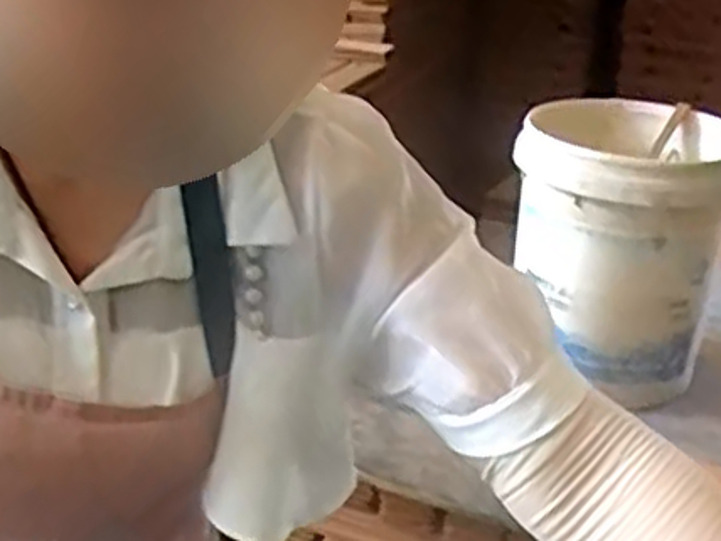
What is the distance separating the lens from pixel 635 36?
2.734 meters

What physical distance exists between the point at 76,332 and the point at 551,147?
940mm

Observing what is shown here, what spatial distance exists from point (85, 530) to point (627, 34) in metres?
2.418

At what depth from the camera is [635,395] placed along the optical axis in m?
1.442

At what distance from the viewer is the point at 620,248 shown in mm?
1352

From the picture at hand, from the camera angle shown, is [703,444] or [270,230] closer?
[270,230]

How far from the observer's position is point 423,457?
1316 millimetres

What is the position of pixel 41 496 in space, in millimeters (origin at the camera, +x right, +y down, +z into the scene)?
(-190, 135, 599)

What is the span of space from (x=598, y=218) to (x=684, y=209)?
0.105 metres

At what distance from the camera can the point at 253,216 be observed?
0.589 m

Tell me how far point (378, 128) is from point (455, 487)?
0.761 meters

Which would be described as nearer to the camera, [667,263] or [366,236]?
[366,236]

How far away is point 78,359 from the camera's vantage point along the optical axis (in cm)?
57.7

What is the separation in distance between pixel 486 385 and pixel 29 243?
10.44 inches

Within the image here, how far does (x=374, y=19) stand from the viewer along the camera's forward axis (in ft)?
6.620

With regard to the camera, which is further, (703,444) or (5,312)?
(703,444)

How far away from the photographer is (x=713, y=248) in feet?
4.556

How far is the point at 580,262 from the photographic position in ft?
4.550

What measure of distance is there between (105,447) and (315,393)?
0.129 metres

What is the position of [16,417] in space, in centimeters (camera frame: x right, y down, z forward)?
(-19.4, 8.3, 56.5)

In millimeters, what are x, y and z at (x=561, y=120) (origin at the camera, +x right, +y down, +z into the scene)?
(297, -222, 1534)
